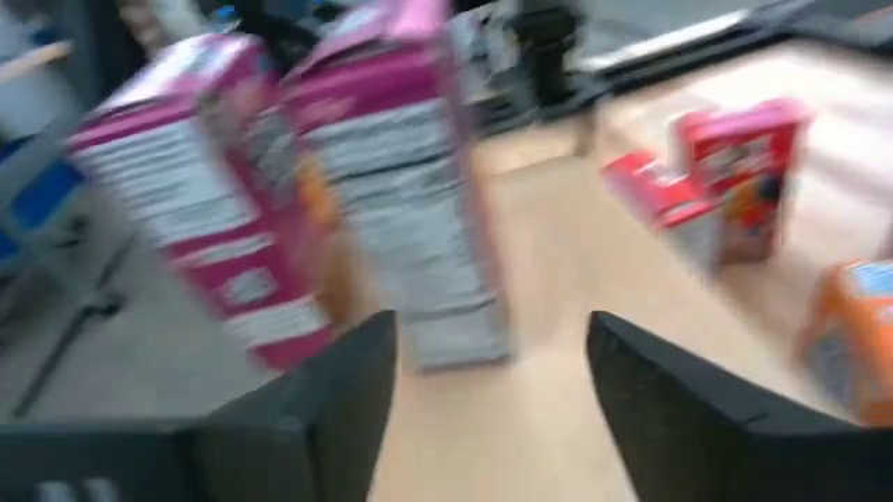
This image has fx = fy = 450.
Counting pixel columns from the left edge, does the red box at pixel (667, 197) come before the middle column?
no
Would tapping the orange box at pixel (844, 343) from the left move it closer to the middle of the image?
no
